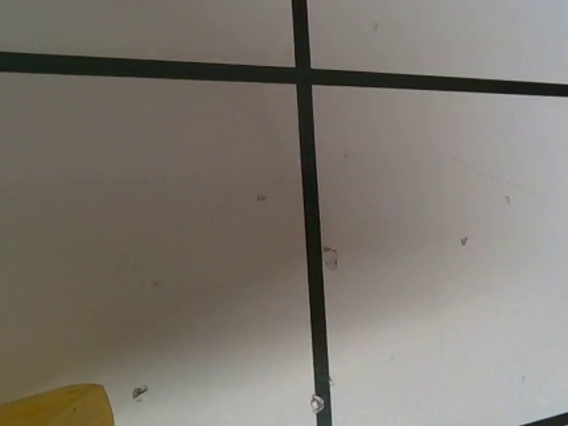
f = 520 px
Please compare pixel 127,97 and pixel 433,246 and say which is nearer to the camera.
pixel 127,97
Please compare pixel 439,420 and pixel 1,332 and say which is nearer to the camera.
pixel 1,332
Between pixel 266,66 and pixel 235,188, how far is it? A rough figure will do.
1 inch
